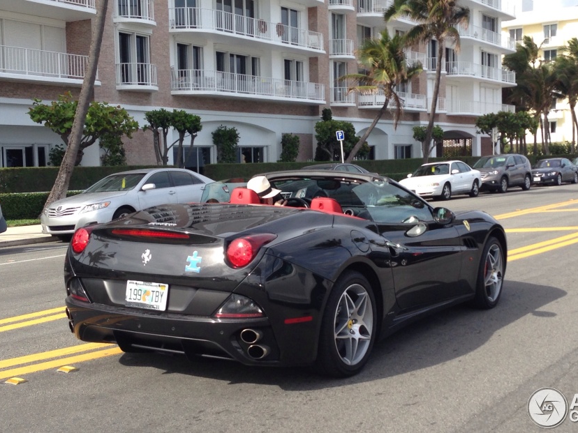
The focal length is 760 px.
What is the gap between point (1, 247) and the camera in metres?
17.0

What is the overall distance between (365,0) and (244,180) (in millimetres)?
41801

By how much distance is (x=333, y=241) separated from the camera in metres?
5.30

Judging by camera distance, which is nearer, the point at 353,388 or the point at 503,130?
the point at 353,388

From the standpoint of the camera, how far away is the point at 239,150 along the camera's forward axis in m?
38.8

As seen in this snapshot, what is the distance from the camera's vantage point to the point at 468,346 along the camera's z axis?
6263mm

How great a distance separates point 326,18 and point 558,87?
33.8m

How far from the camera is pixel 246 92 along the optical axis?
37401mm

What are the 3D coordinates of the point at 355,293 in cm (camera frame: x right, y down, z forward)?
(48, 55, 543)

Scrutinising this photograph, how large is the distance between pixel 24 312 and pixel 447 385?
15.6 ft

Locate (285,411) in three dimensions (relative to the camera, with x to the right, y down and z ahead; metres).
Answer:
(-0.02, 1.21, 4.69)

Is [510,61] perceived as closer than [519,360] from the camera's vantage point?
No

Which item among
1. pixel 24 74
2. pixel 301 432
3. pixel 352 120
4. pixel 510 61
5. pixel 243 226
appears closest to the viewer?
pixel 301 432

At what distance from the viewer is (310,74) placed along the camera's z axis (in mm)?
43192

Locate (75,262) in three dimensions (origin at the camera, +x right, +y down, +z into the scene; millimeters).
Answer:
(-1540, 332, 5406)

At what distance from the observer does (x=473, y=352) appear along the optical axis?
6.10 metres

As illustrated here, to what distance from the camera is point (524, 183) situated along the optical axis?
1401 inches

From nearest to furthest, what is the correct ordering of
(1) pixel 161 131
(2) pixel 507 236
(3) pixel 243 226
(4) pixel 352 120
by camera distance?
1. (3) pixel 243 226
2. (2) pixel 507 236
3. (1) pixel 161 131
4. (4) pixel 352 120

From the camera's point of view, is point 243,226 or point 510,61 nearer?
point 243,226

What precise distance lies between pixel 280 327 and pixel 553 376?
209 centimetres

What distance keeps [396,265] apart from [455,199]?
85.6 feet

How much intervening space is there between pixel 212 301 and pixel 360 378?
51.1 inches

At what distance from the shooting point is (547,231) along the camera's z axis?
14.8m
